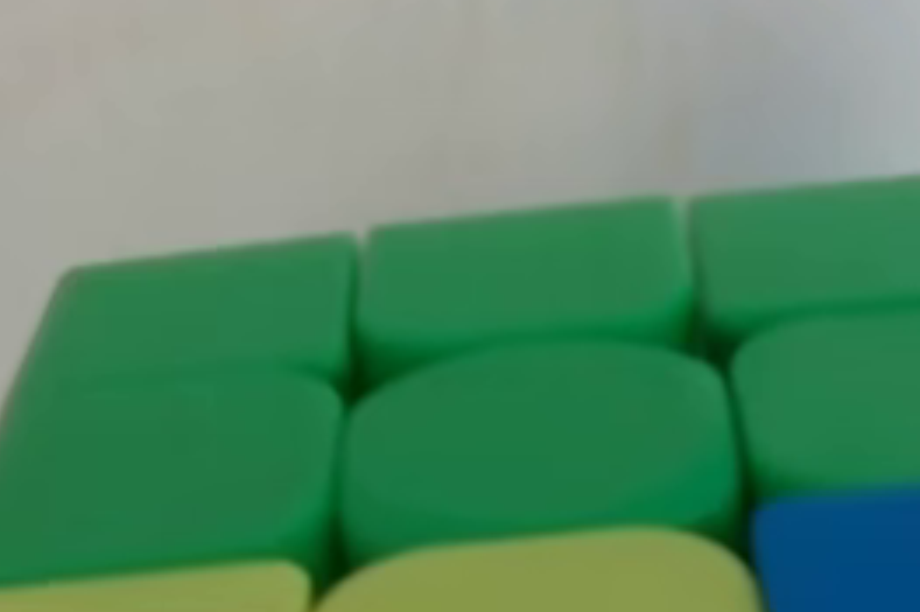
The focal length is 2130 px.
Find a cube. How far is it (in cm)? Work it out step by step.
Location: (547, 438)
Edge pixels: (343, 461), (731, 436)
Size in the image = √((731 − 343)² + (461 − 436)²) = 389 px
Physical size ≈ 1.8 cm
Depth = focal length × physical size ÷ size in the image = 2130 × 1.8 ÷ 389 = 9.9 cm
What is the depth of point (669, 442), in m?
0.098
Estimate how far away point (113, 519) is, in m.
0.098
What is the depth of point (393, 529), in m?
0.095
